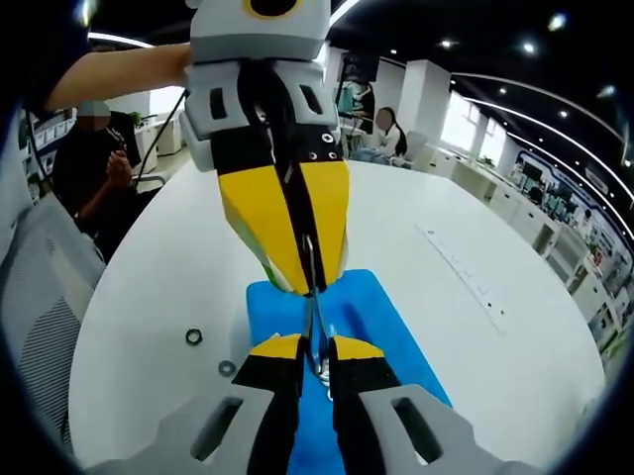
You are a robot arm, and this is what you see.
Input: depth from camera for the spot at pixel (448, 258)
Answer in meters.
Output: Approximately 0.338 m.
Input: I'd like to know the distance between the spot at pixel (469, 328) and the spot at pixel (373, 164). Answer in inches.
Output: My estimate is 28.6 in.
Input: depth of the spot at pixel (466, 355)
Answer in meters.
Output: 0.181 m, roughly.
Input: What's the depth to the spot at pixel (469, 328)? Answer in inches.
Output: Approximately 8.5 in.
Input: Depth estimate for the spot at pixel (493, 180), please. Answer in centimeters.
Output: That's 196.8 cm.
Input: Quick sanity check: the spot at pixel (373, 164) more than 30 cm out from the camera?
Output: Yes.
